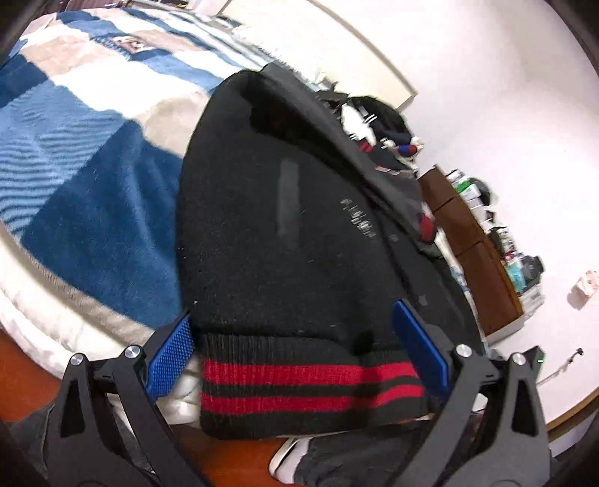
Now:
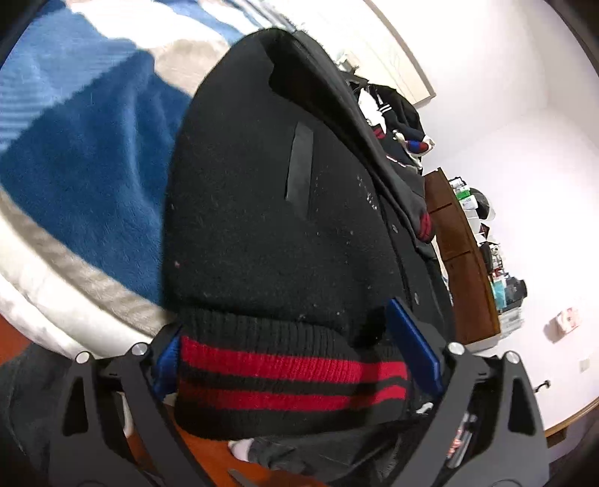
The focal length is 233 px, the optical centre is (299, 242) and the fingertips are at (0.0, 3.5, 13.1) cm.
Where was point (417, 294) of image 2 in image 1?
[424, 296]
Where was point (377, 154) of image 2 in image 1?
[364, 170]
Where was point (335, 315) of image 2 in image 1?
[332, 327]
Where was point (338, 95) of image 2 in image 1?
[315, 122]
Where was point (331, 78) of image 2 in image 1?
[306, 107]
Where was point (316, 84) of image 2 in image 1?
[293, 116]
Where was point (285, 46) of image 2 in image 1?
[257, 86]
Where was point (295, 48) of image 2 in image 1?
[267, 87]
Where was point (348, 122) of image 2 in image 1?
[330, 146]
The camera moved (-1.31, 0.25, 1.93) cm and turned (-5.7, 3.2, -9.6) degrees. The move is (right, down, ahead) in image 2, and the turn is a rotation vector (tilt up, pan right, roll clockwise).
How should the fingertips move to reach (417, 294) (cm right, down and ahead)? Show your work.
Same point in image 1: (424, 296)
Lens distortion: noticeable, but triangulation still works here
Without the rotation = (424, 296) rotated by (5.7, -3.2, 9.6) degrees = (397, 289)
Shift in x = 397 - 417 = -20 px
Pixels from centre = 397 - 299 = 98 px
Depth = (focal length × move right - pixels from centre × move ahead) / shift = (233 × (-1.31) - 98 × 1.93) / (-20) = (-305.23 - 189.14) / (-20) = -494.37 / (-20) = 24.7 cm
Right of the camera ≈ 14.1 cm
Down from the camera ≈ 6.2 cm
From the fingertips = (right, down, depth) - fingertips = (14.1, 6.2, 24.7) - (0.0, 3.5, 13.1) = (14.1, 2.7, 11.6) cm
Between the fingers? no
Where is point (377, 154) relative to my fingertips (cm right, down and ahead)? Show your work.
Same point in image 1: (364, 170)
Lens distortion: too large to triangulate
Depth by eye ≈ 30.6 cm
Right of the camera ≈ 11.4 cm
Down from the camera ≈ -12.6 cm
From the fingertips = (right, down, depth) - fingertips = (11.4, -12.6, 30.6) - (0.0, 3.5, 13.1) = (11.4, -16.1, 17.5) cm
Between the fingers? no
